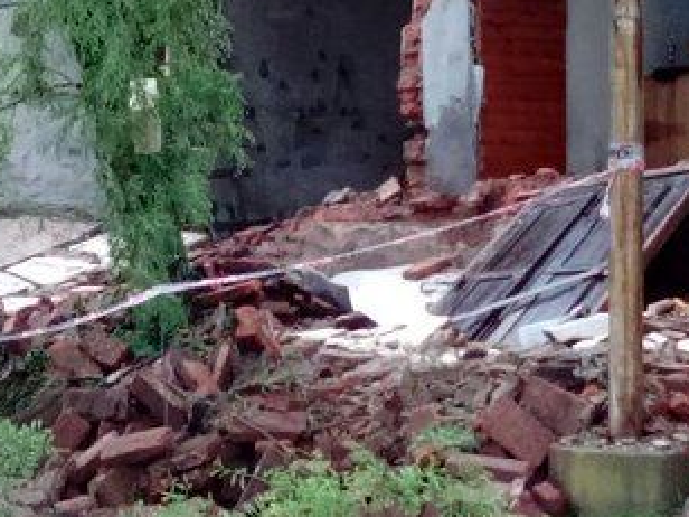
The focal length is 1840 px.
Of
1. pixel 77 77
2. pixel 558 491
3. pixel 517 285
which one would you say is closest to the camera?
pixel 558 491

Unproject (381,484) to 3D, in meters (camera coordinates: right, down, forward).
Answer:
(0.14, 0.83, 6.81)

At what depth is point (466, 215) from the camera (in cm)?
1284

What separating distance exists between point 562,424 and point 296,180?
32.4 ft

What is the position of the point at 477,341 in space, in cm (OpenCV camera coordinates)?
(73, 45, 1012)

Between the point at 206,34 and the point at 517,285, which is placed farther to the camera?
the point at 517,285

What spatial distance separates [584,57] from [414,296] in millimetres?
3729

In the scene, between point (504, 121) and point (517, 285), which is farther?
point (504, 121)

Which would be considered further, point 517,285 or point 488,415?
point 517,285

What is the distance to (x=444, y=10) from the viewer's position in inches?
529

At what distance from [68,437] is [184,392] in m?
0.57

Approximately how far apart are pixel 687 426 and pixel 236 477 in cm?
195

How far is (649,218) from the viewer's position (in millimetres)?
10828

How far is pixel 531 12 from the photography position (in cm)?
1397

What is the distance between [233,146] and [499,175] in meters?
4.84

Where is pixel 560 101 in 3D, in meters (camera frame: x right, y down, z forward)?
(1.67, -1.21, 14.15)

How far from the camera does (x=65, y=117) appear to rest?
8.68 m

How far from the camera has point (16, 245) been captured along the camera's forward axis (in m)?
14.5

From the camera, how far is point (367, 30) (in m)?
17.9

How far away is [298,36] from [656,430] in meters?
10.1

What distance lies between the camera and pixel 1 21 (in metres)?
9.35

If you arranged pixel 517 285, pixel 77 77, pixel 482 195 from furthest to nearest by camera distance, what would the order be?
pixel 482 195 > pixel 517 285 > pixel 77 77

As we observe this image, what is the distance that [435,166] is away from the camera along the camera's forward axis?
13322mm
